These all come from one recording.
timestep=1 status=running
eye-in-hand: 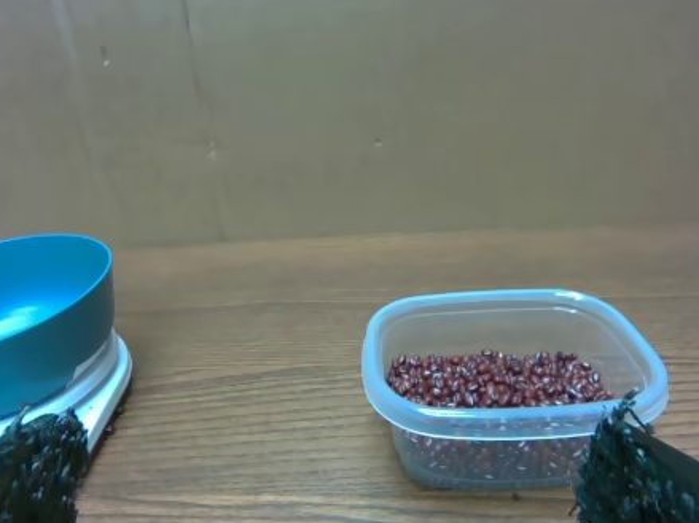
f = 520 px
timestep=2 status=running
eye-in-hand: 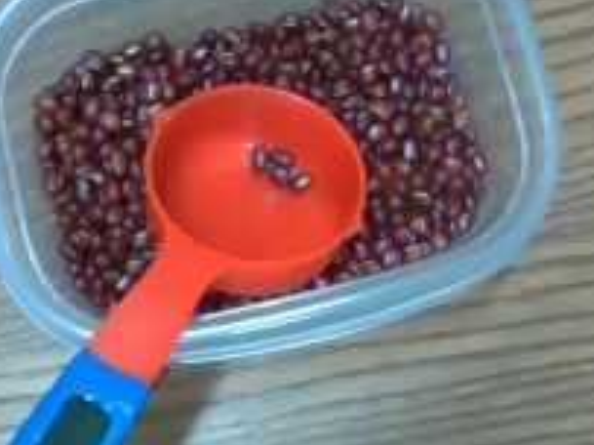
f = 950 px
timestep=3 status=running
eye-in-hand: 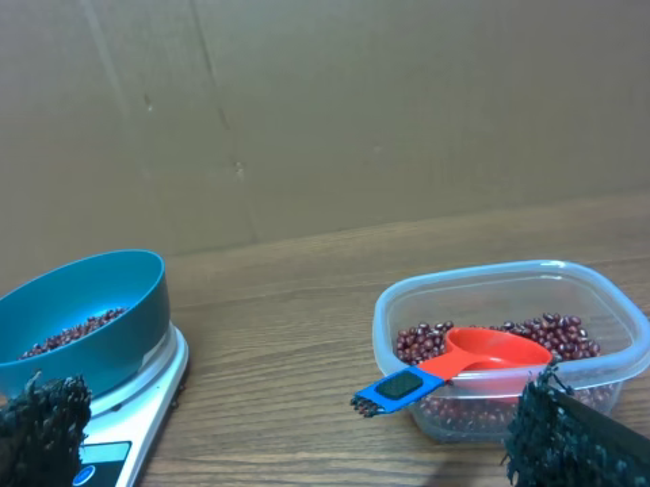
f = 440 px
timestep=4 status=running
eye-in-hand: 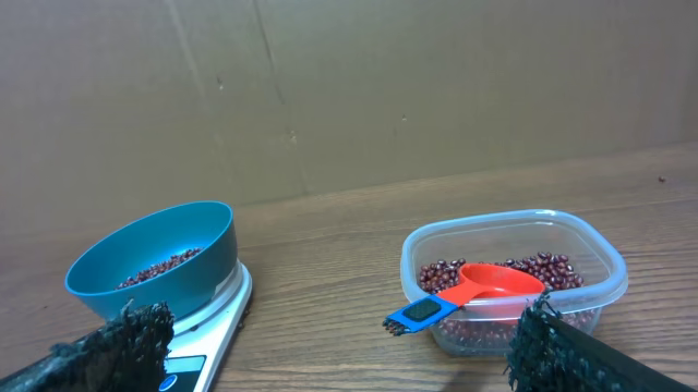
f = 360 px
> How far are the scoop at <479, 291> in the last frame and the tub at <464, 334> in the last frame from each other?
3.7cm.
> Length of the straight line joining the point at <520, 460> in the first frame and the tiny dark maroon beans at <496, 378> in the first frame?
5.7cm.
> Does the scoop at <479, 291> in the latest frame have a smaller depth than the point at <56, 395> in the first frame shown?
Yes.
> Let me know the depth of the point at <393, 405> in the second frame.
32.0cm.
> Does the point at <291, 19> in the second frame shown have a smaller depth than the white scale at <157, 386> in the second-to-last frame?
Yes.
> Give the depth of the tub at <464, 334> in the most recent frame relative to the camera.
26.7cm.
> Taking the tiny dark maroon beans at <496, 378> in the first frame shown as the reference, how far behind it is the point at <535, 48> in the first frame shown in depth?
21.6cm.
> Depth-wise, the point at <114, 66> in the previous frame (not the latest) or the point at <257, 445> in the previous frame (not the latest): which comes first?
The point at <257, 445> in the previous frame (not the latest).
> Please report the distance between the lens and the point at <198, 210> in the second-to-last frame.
64.1cm.
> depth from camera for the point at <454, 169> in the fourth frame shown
60.8cm.
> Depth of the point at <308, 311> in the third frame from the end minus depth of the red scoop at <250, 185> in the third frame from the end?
-4.1cm.
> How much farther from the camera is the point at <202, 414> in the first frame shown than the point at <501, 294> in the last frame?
10.7cm.
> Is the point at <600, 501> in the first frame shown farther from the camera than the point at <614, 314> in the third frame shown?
No.
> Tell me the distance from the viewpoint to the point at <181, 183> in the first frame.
61.0cm.
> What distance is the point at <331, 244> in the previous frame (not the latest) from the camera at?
60.5cm.
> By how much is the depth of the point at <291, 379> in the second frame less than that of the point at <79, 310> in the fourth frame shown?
14.7cm.
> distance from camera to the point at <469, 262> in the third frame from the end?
25.6cm.
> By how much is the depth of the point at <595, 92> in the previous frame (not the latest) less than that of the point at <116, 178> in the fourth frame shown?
16.5cm.
